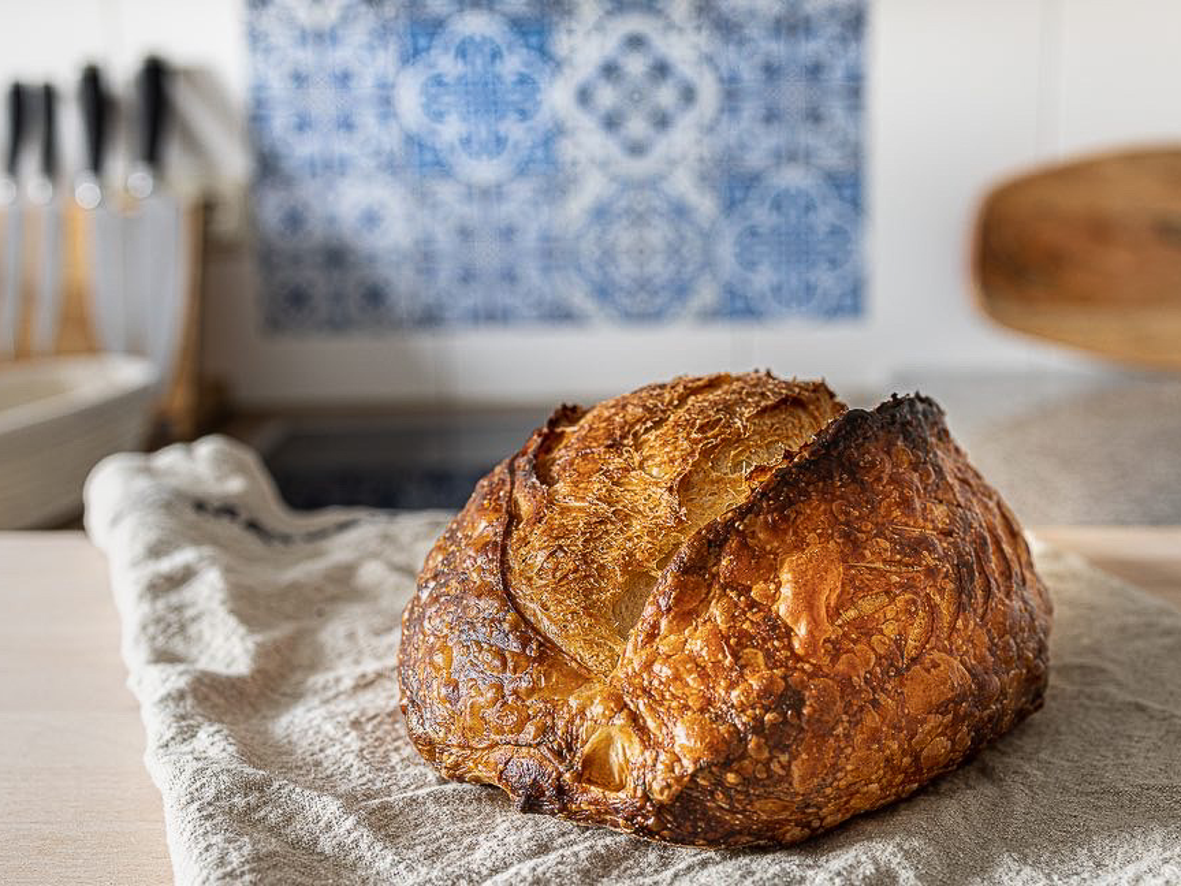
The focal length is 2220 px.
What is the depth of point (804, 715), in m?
1.198
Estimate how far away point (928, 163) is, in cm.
220.1
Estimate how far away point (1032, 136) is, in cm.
220.3
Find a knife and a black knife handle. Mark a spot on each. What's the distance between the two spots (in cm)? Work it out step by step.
Knife: at (156, 233), depth ≈ 212.2 cm
Black knife handle: at (153, 111), depth ≈ 213.3 cm
Gap in the image plane ≈ 11.8 cm
Depth gap = 213.3 - 212.2 = 1.1 cm
Straight-line distance = √(gap in the image plane² + depth gap²) = √(11.8² + 1.1²) = 11.9 cm
